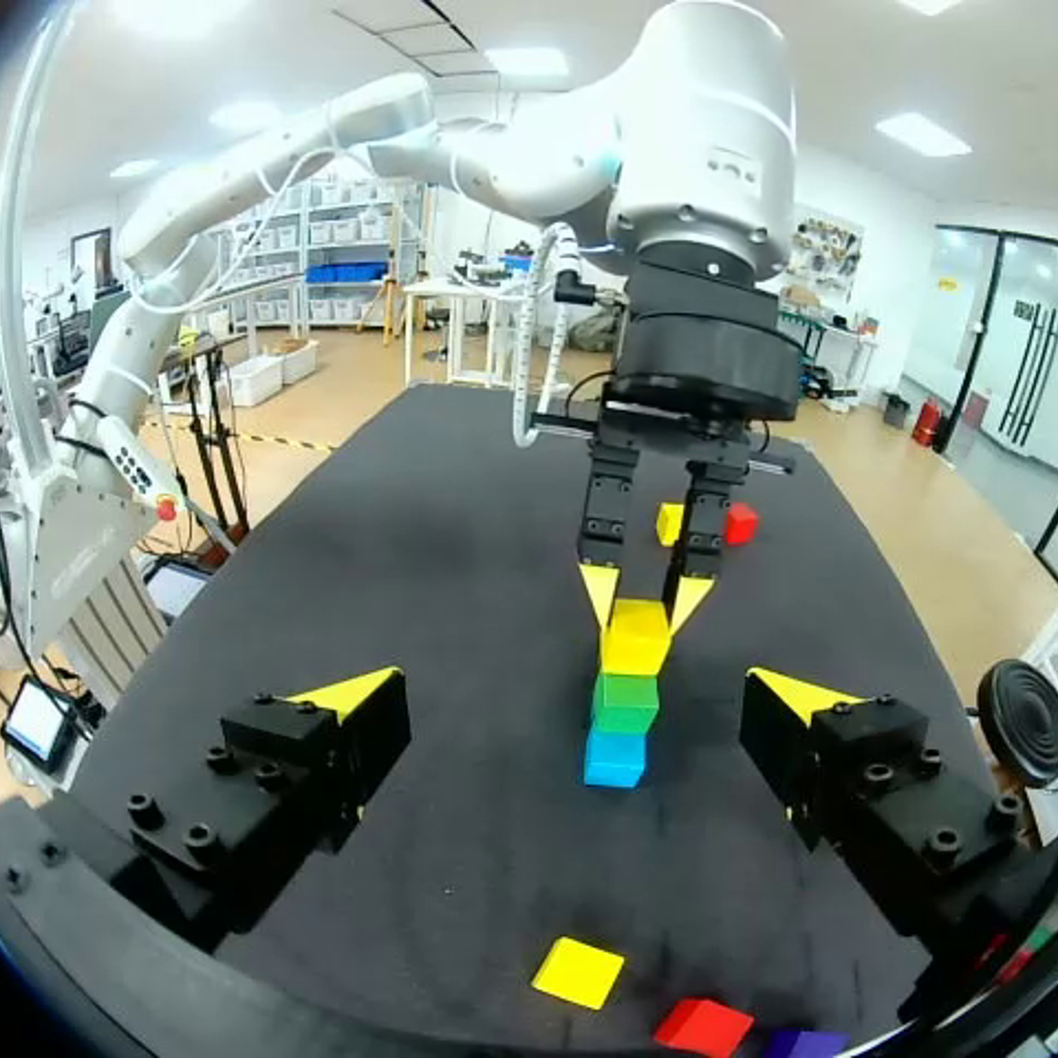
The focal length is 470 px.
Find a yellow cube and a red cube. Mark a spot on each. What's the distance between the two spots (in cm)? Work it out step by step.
Yellow cube: pixel (638, 629), depth ≈ 23.5 cm
Red cube: pixel (741, 523), depth ≈ 45.7 cm
Gap in the image plane ≈ 13.7 cm
Depth gap = 45.7 - 23.5 = 22.2 cm
Total distance = √(gap in the image plane² + depth gap²) = √(13.7² + 22.2²) = 26.1 cm
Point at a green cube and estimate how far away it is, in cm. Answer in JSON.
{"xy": [624, 699], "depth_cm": 22.8}
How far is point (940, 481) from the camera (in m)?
2.903
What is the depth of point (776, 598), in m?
0.403
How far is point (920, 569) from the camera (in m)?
1.870
